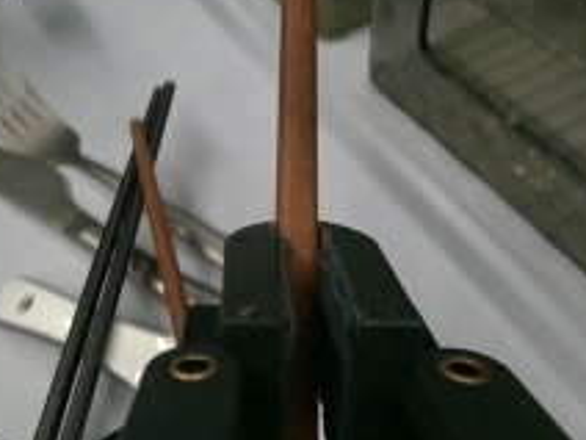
(1) How far apart are pixel (404, 81) and the brown chopstick at (294, 62) in real space, point to point, in metres? No need to be exact. Leave out the unit.
Solution: 0.13
(2) what is distance of pixel (404, 81) to the camera
Report lengths in metres. No need to be exact. Leave out the unit.
Solution: 0.23
(3) Is pixel (435, 327) nearer the camera than the brown chopstick at (294, 62), or is it the reverse?
Solution: brown chopstick at (294, 62)
(4) which is nearer, pixel (526, 106) or pixel (407, 236)
Solution: pixel (407, 236)
(5) What's the 3D distance pixel (446, 9) to pixel (324, 117), in metres? No need to be exact. Leave out the unit.
Solution: 0.07
(6) At what distance from the camera does pixel (338, 316) appear, in metres? No need to be exact. Leave out the unit.
Solution: 0.08
(7) From where this photo was taken, how far away is pixel (446, 9), in metres? No need to be exact. Leave out the unit.
Solution: 0.19
